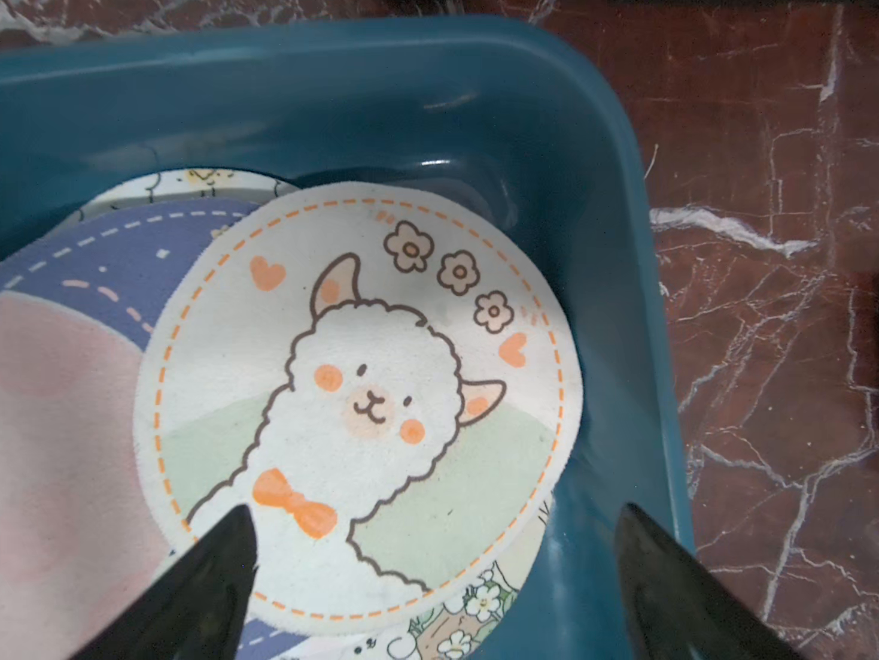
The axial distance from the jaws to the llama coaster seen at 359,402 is 6.5 cm.
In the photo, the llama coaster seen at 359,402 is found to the left of the gripper.
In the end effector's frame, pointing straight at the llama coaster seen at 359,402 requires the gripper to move down.
